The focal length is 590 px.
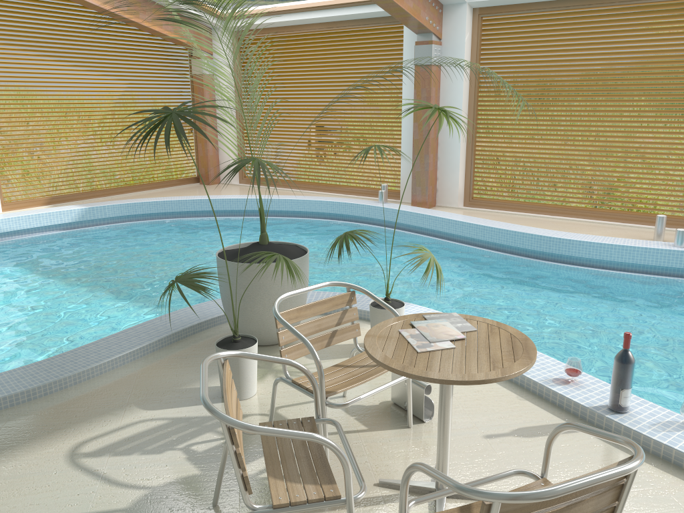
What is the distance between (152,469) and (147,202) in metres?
7.64

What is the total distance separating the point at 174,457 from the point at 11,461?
2.58 ft

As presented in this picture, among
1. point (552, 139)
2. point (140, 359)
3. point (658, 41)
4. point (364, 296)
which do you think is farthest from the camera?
point (552, 139)

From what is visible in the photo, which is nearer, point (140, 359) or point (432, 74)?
point (140, 359)

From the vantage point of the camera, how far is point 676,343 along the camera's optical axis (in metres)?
4.86

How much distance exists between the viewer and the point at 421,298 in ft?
19.7

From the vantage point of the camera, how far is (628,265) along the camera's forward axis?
22.5ft

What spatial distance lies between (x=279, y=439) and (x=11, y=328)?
12.8 feet

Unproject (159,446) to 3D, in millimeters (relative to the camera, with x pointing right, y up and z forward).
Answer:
(-924, -962, 2998)

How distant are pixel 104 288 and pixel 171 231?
2.87m

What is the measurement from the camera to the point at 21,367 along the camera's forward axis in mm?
3707

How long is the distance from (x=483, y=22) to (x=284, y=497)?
8.66m

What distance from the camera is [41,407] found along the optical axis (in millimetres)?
3382

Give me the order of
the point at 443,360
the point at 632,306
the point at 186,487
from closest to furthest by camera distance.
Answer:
the point at 443,360
the point at 186,487
the point at 632,306

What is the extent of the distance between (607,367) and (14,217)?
8.04 metres

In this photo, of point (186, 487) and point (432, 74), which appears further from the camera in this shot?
point (432, 74)

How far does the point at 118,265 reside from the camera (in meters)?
7.26

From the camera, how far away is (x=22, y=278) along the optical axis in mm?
6731

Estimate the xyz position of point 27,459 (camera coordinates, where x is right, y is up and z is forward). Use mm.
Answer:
(-1534, -993, 2891)

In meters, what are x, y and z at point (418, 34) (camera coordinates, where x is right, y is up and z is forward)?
(1.15, 3.34, 8.92)

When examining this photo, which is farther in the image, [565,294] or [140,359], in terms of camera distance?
[565,294]

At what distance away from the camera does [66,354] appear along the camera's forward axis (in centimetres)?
390

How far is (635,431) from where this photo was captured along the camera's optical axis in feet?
9.74
